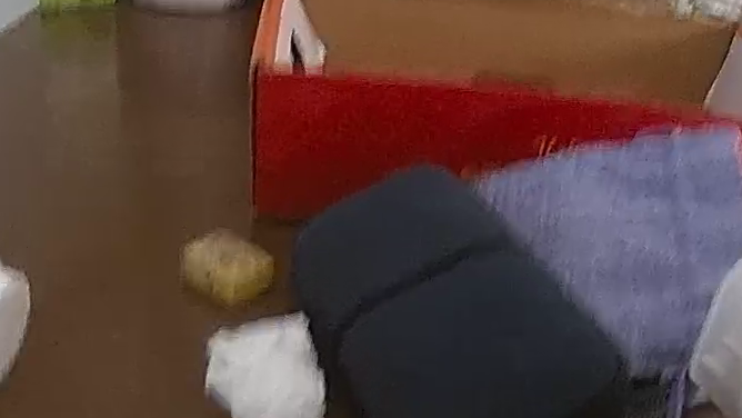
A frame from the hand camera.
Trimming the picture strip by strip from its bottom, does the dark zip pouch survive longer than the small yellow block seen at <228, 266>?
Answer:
no
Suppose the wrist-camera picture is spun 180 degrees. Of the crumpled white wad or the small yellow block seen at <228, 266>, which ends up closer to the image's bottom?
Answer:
the small yellow block
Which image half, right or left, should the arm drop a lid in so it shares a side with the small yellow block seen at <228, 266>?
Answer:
left
